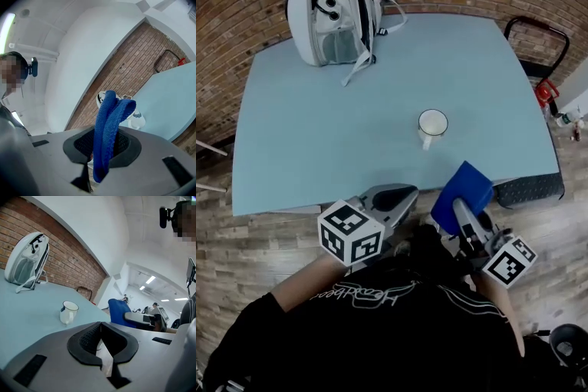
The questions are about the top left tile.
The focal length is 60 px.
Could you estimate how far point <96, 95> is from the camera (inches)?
Somewhere near 43.1 in.
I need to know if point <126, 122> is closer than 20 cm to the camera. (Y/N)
N.
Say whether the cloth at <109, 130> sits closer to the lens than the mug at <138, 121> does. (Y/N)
Y.
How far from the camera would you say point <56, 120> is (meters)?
Looks like 1.944 m.
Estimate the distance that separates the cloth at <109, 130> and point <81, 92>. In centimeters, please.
Estimated: 104.8 cm.
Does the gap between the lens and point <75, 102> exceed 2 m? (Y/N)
N.
